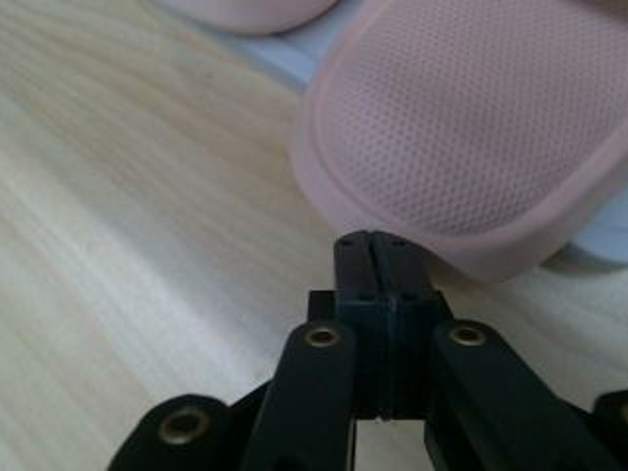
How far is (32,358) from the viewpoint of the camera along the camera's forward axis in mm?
161

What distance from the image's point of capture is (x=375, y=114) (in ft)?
0.394

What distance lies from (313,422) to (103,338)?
5.11 inches

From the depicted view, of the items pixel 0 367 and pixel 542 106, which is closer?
pixel 542 106

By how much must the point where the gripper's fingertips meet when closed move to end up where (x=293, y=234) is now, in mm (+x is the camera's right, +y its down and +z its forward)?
(-22, -7, 41)

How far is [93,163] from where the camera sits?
17.5 centimetres

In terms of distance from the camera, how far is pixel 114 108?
0.589 feet

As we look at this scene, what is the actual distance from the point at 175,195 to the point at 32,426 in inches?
3.77

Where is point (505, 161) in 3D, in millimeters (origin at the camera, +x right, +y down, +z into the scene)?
(50, -19, 109)

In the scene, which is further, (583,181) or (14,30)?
(14,30)

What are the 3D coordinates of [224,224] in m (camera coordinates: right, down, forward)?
(-0.032, -0.004, 0.158)

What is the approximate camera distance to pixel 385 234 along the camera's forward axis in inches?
4.02

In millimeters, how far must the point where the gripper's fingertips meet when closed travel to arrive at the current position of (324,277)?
37

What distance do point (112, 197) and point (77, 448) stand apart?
0.090 meters

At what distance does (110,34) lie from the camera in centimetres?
18.9

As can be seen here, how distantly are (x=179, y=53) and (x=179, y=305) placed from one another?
0.104m

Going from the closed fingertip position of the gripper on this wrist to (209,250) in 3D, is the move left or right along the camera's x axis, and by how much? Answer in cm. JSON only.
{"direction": "left", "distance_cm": 5.2}

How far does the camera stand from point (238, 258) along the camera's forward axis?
154mm

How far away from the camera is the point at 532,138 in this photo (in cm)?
10.7

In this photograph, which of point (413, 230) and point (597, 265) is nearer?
point (413, 230)

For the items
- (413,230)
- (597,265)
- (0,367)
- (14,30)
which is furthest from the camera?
(14,30)

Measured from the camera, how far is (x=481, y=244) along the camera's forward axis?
11.4 centimetres

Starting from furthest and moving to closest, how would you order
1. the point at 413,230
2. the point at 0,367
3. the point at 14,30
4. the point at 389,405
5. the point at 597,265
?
the point at 14,30
the point at 0,367
the point at 597,265
the point at 413,230
the point at 389,405

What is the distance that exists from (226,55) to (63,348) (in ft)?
0.421

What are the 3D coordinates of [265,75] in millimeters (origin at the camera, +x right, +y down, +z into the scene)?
(-19, -63, 170)

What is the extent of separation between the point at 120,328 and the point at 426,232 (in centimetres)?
11.8

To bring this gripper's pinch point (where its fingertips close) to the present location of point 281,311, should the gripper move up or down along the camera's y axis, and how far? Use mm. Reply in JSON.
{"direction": "down", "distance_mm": 19}
